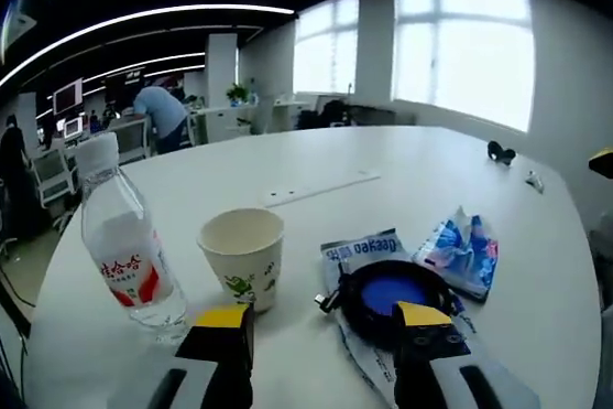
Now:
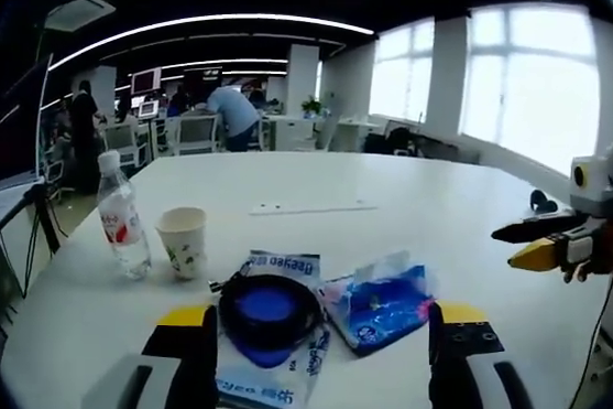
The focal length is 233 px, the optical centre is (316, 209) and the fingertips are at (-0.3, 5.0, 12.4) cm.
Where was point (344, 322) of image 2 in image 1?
[466, 278]
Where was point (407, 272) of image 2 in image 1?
[470, 224]
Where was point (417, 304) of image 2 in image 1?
[486, 248]
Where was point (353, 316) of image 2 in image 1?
[472, 270]
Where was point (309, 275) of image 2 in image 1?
[395, 251]
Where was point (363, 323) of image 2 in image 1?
[481, 271]
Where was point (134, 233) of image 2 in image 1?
[167, 277]
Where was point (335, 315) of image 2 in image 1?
[450, 278]
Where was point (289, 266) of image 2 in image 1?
[375, 248]
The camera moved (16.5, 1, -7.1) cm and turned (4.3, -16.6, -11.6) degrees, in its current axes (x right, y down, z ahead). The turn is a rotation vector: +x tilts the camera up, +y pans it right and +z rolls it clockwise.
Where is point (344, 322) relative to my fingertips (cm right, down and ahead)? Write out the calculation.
Match in image 1: (466, 278)
Lens distortion: too large to triangulate
Depth by eye ≈ 21.8 cm
Right of the camera ≈ 2.9 cm
Down from the camera ≈ 11.6 cm
Offset = (right, down, depth) - fingertips = (2.9, 11.6, 21.8) - (-0.3, 5.0, 12.4) = (3.2, 6.6, 9.4) cm
Between the fingers? no
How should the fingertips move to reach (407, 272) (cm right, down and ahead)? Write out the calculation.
Match in image 1: (470, 224)
Lens distortion: too large to triangulate
Depth by eye ≈ 27.5 cm
Right of the camera ≈ 11.7 cm
Down from the camera ≈ 8.2 cm
Offset = (right, down, depth) - fingertips = (11.7, 8.2, 27.5) - (-0.3, 5.0, 12.4) = (12.0, 3.2, 15.1) cm
Between the fingers? no
